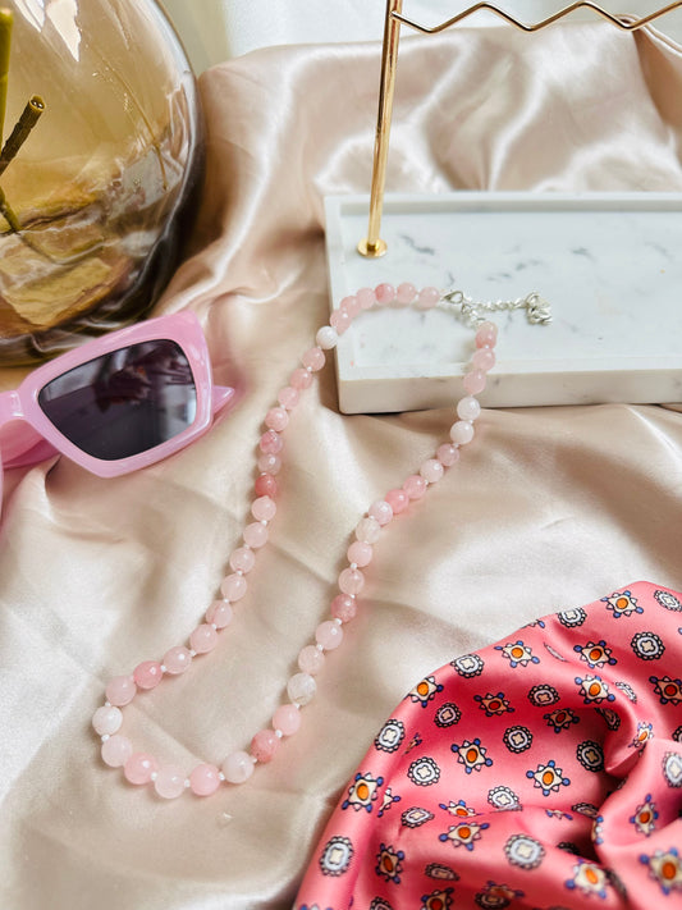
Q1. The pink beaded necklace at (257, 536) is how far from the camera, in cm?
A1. 40.8 cm

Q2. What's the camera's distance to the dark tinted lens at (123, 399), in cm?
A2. 43.8 cm

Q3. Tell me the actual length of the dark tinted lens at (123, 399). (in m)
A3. 0.049 m

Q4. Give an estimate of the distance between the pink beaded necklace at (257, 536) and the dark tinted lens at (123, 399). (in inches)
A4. 2.8 in

